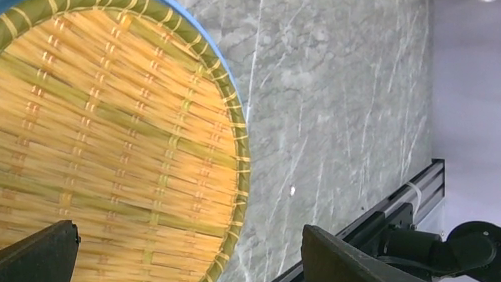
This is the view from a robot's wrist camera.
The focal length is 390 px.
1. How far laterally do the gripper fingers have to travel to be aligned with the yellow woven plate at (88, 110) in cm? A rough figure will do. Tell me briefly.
For the yellow woven plate: 5 cm left.
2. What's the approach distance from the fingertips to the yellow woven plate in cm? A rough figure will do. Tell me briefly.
The yellow woven plate is 7 cm ahead.
